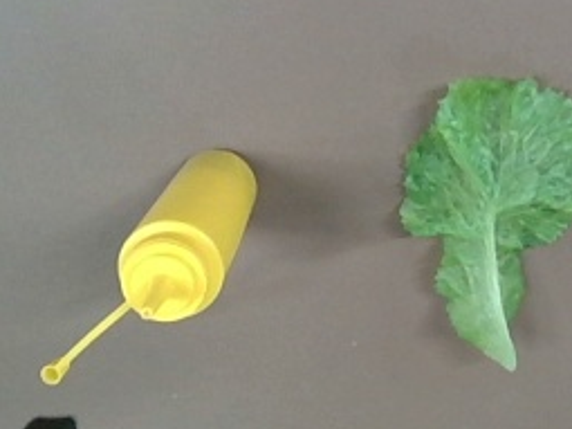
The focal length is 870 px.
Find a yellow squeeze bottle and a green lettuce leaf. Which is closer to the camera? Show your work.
Yellow squeeze bottle: pixel (176, 259), depth ≈ 37.3 cm
Green lettuce leaf: pixel (510, 162), depth ≈ 50.8 cm
Depths: 37.3 < 50.8
Closer: yellow squeeze bottle
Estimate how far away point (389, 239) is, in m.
0.538
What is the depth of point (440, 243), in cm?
53.9
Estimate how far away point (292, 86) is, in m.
0.515
